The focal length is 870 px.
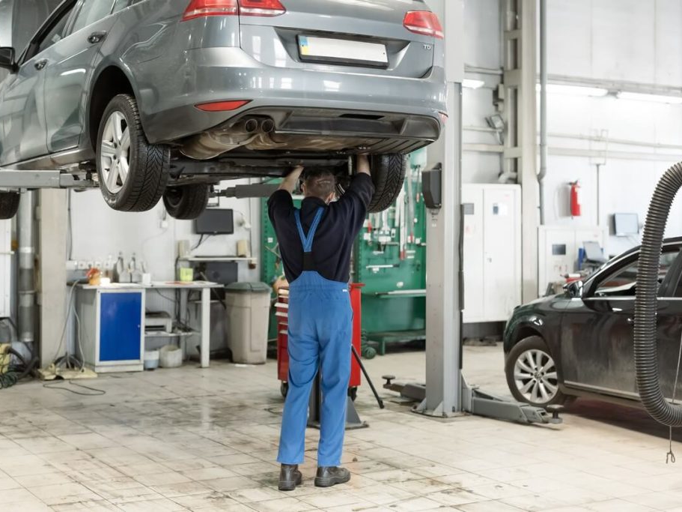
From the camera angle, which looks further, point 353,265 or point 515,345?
point 353,265

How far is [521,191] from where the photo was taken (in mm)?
12228

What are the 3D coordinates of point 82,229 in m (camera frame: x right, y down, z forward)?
(-2.96, -0.30, 9.97)

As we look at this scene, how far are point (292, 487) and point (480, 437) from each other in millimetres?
1983

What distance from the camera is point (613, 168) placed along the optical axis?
1357cm

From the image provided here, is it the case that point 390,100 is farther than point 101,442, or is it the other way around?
point 101,442

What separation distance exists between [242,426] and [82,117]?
9.92ft

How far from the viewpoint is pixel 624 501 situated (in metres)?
4.83

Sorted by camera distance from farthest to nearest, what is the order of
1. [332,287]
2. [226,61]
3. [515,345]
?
1. [515,345]
2. [332,287]
3. [226,61]

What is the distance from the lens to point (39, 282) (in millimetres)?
9507

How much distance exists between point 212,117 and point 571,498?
115 inches

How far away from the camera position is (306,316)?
4.93m

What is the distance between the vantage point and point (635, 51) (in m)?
13.6

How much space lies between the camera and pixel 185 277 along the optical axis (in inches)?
403

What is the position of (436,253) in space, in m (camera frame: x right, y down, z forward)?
(0.78, -0.02, 7.18)

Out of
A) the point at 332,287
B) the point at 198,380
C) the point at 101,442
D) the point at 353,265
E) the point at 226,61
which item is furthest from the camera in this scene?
the point at 353,265

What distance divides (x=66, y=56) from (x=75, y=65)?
0.22 metres

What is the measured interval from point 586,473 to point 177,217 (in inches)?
132

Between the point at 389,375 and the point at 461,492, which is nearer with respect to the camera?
the point at 461,492

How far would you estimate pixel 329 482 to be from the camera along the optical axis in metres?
5.02

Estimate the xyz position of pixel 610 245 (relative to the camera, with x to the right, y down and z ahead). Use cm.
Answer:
(412, -16, 1342)

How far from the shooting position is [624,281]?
8.99 metres

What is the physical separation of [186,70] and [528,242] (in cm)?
920
